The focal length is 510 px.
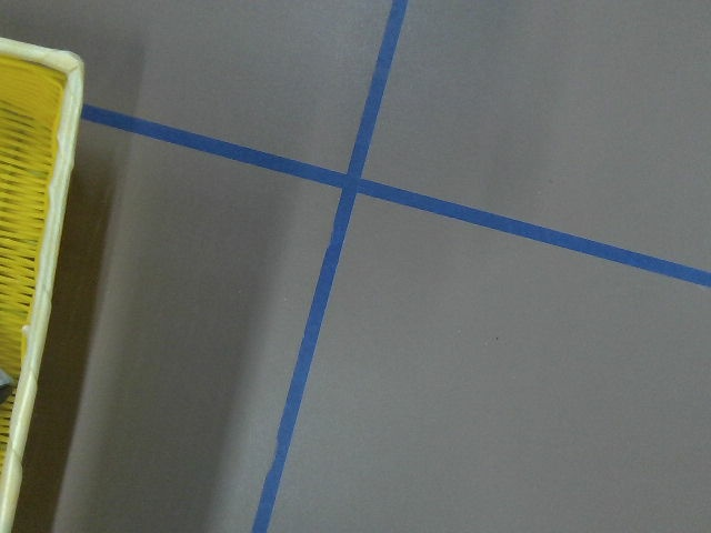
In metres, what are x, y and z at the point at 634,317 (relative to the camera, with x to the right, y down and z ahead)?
(0.199, 0.037, 0.364)

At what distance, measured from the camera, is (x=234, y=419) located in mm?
349

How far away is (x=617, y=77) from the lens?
35.9 cm

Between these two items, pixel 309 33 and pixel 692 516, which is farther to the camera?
pixel 692 516

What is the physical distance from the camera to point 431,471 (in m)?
0.358

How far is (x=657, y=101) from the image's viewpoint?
36.1 centimetres

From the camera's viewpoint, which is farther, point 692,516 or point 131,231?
point 692,516

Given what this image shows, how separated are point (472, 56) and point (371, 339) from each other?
20.8cm

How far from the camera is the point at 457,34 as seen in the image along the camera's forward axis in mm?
353

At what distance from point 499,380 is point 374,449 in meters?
0.099

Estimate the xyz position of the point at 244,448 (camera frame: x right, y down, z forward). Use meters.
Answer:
(-0.076, 0.125, 0.350)

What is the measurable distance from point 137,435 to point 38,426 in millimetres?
64

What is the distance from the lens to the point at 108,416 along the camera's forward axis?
343 mm

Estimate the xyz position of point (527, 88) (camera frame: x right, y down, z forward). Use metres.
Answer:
(0.119, -0.123, 0.356)

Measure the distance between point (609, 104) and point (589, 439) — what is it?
0.237 meters

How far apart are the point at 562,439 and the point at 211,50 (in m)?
0.363

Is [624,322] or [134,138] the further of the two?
[624,322]

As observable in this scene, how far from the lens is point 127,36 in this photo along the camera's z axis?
0.340 metres

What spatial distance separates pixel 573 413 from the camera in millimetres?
363

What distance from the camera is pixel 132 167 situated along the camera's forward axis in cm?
33.9

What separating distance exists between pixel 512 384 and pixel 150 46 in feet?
1.111
